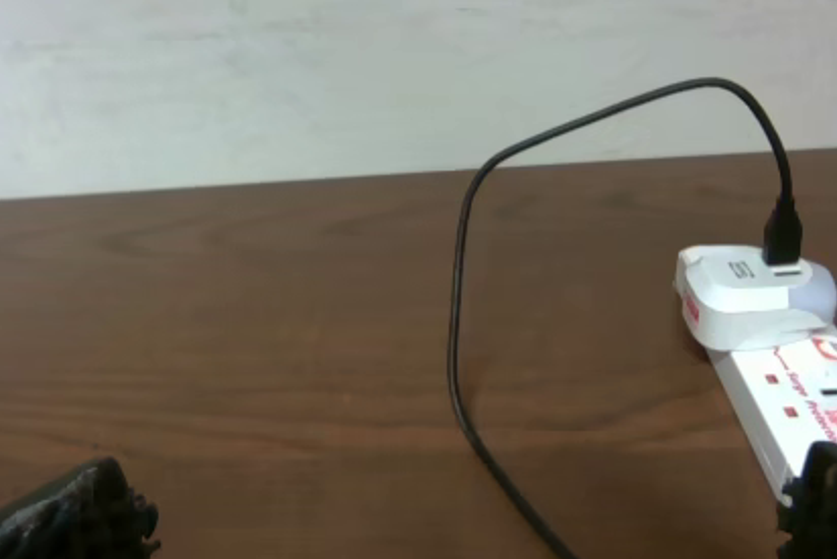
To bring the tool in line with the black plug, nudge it right.
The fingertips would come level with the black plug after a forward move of 23.4 centimeters.
